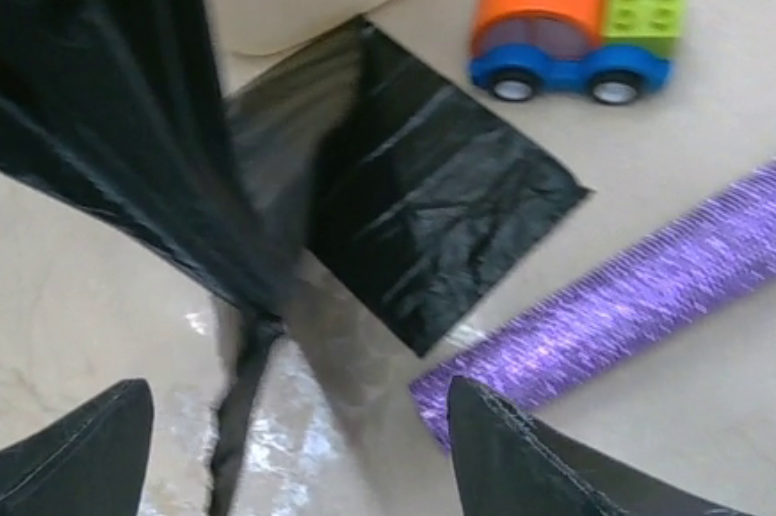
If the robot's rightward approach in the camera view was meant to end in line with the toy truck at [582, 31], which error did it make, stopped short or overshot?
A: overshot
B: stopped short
B

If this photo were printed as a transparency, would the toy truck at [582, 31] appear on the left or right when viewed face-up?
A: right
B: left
A

